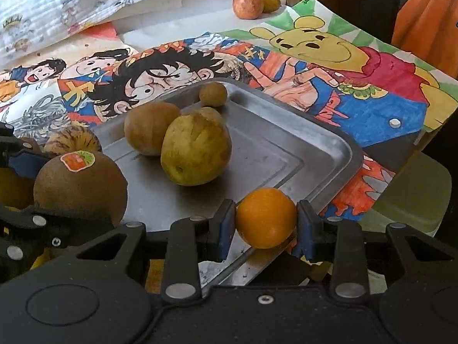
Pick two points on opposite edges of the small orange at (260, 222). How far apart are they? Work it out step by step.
Real size ≈ 3.0 cm
Edge pixels: (243, 240), (287, 196)
Size in the image = sqrt((287 - 243)^2 + (240 - 196)^2) = 62 px
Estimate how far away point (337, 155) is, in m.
0.239
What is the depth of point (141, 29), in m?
0.485
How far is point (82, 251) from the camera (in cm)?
6.7
